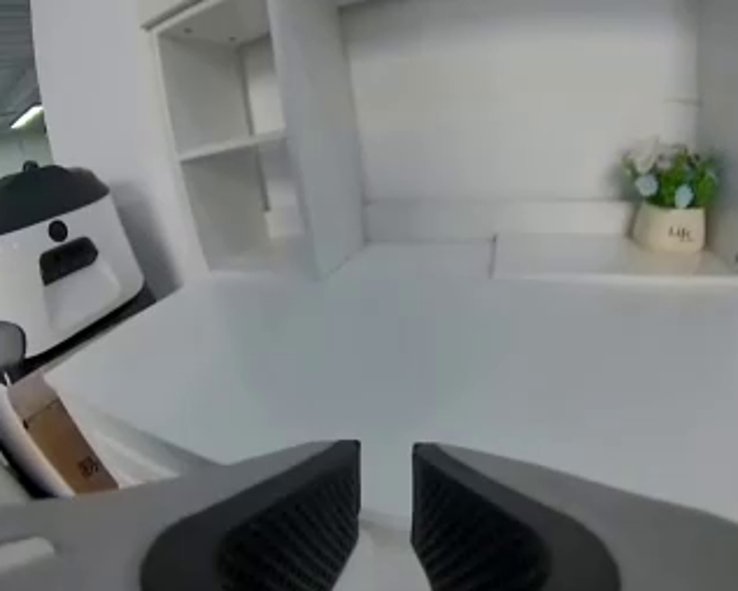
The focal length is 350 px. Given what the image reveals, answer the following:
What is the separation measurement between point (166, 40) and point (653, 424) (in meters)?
0.888

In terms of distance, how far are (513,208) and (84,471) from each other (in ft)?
3.239

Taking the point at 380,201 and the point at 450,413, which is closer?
the point at 450,413

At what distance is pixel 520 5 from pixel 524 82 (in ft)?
0.468

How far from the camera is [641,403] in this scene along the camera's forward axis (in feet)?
0.846

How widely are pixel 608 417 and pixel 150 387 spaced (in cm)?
47.7

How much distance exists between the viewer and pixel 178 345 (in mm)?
461

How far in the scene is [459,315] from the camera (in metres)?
0.442

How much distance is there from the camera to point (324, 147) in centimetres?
57.9

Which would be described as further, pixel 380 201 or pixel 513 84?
pixel 380 201

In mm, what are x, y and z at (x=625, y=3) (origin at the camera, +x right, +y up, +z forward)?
(441, 507, 407)

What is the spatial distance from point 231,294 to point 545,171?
626 millimetres

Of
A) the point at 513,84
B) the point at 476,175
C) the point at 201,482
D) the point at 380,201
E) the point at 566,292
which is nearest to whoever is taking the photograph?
the point at 201,482

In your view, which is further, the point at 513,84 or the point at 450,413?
the point at 513,84

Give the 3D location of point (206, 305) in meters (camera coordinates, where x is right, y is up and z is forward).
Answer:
(-0.275, -0.019, 0.569)

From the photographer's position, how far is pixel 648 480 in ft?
0.643

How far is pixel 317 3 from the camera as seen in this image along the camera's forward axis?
0.508m

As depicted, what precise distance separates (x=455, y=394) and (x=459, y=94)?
55.5 centimetres

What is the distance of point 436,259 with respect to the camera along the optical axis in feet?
2.049

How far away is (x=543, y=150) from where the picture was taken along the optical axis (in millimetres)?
584

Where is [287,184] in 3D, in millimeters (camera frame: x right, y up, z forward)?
(-198, 265, 815)

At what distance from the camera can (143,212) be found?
105.5 cm

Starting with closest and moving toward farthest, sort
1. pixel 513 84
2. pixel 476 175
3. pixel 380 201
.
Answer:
pixel 513 84
pixel 476 175
pixel 380 201
